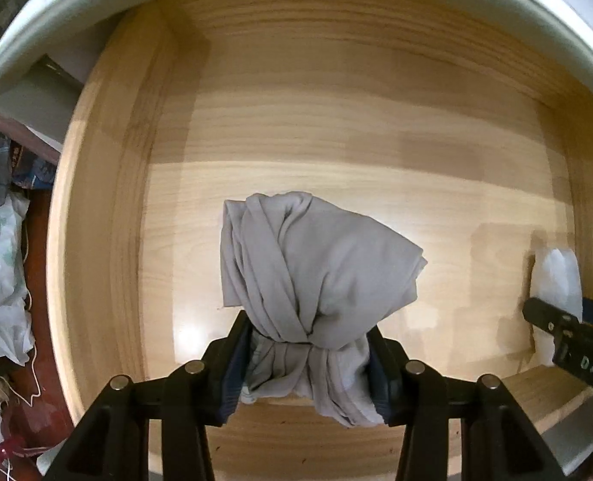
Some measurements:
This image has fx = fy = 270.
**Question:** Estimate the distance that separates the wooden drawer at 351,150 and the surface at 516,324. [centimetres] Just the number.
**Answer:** 18.7

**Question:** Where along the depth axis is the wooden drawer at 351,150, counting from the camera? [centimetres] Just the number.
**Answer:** 16.0

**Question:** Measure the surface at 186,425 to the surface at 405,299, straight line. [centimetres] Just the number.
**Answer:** 8.5

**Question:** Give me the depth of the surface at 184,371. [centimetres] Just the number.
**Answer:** 7.2

